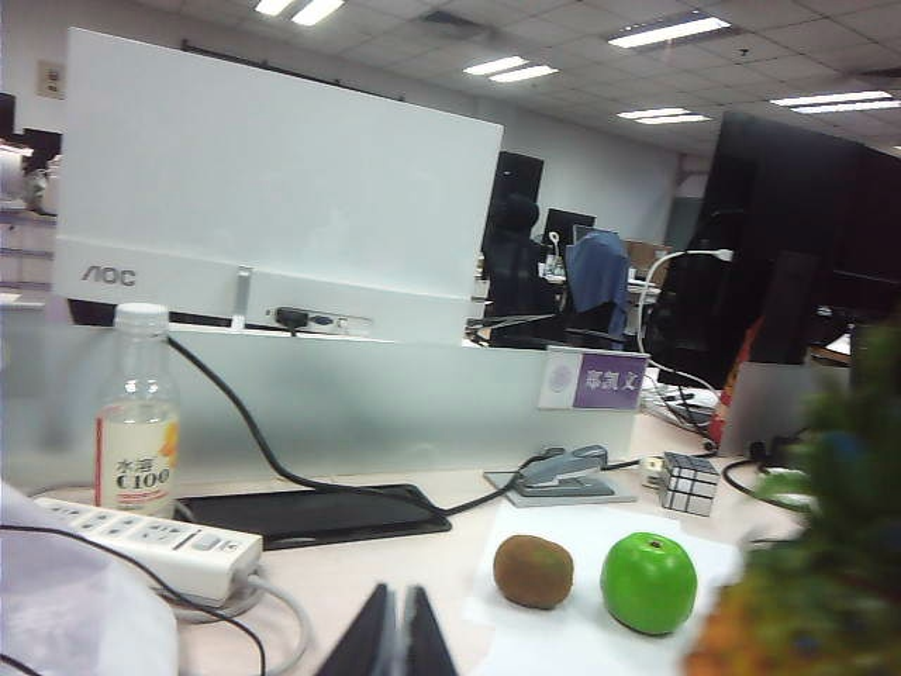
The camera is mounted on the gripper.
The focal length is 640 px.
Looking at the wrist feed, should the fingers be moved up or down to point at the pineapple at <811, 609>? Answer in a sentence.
Camera frame says down.

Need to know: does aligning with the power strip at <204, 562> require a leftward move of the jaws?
Yep.

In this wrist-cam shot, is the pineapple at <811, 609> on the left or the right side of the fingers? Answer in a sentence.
I'm going with right.

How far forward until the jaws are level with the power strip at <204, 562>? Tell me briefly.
Something like 266 millimetres.

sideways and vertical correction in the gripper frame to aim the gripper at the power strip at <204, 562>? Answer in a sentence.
It's 182 millimetres left and 291 millimetres down in the gripper's frame.

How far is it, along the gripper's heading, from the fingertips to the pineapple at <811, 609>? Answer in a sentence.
The pineapple at <811, 609> is 98 millimetres ahead.

